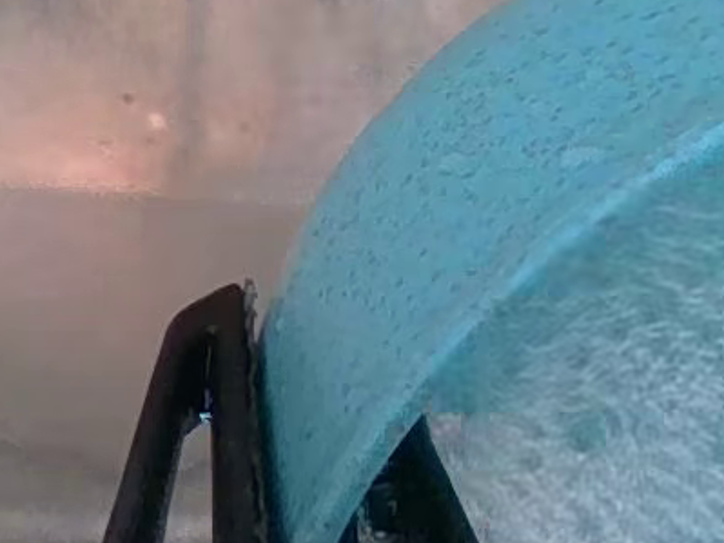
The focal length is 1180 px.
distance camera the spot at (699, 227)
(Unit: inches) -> approx. 5.8 inches
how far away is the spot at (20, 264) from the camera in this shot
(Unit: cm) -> approx. 37.3 centimeters
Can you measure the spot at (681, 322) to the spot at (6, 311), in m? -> approx. 0.267 meters
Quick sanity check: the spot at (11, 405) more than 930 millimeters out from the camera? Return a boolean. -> false
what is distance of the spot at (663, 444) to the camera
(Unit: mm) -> approx. 159 millimeters
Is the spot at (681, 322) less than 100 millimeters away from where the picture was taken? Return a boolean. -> false
